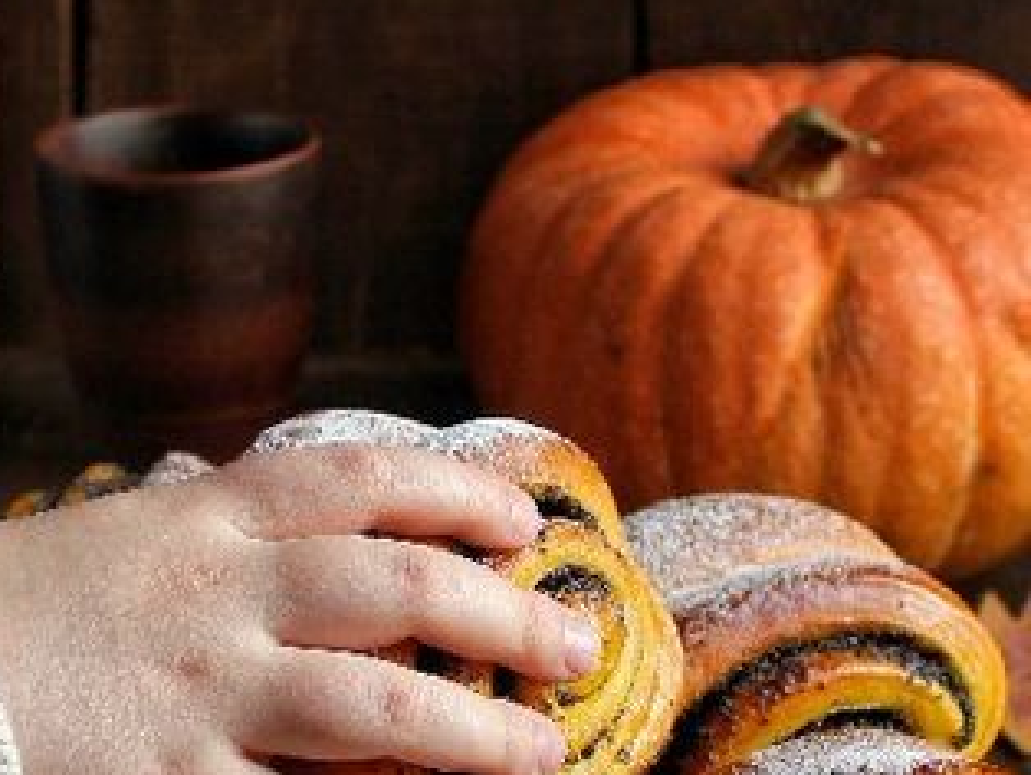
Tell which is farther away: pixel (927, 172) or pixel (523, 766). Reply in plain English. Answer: Pixel (927, 172) is more distant.
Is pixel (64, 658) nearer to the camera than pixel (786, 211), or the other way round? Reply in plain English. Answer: It looks like pixel (64, 658) is nearer.
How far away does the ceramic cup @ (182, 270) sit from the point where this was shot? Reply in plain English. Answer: Estimated at 92.0 cm.
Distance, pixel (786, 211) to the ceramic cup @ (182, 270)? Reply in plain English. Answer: My estimate is 11.5 cm.
